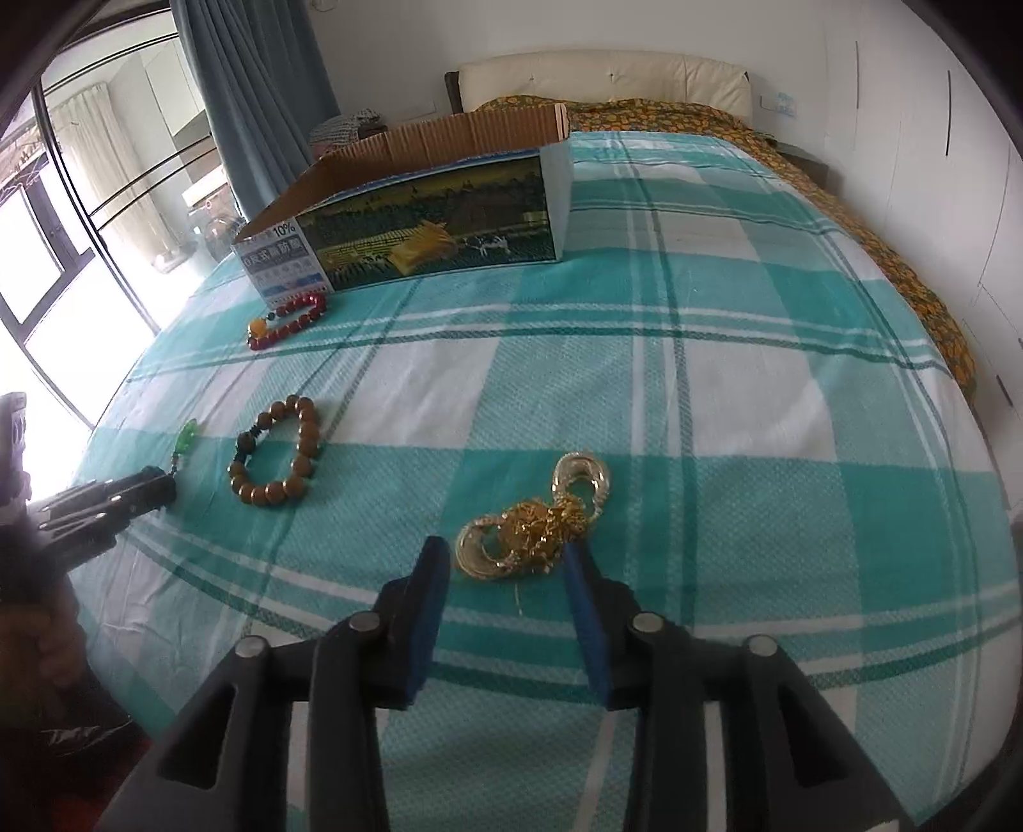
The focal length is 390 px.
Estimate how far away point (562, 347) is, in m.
0.202
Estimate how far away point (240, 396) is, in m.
0.242
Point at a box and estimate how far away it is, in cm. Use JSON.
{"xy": [467, 189], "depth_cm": 21.1}
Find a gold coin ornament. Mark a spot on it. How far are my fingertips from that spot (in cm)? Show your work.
Where the fingertips would meet: at (507, 551), depth: about 12.9 cm
Gold coin ornament: at (523, 538), depth: about 13.7 cm
Forward = object depth - fingertip depth = 13.7 - 12.9 = 0.8 cm
Right of the fingertips: about 0.6 cm
Down from the fingertips: about -0.3 cm
Distance = sqrt(forward^2 + right^2 + down^2) = sqrt(0.8^2 + 0.6^2 + (-0.3)^2) = 1.0 cm
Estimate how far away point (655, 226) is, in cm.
26.7
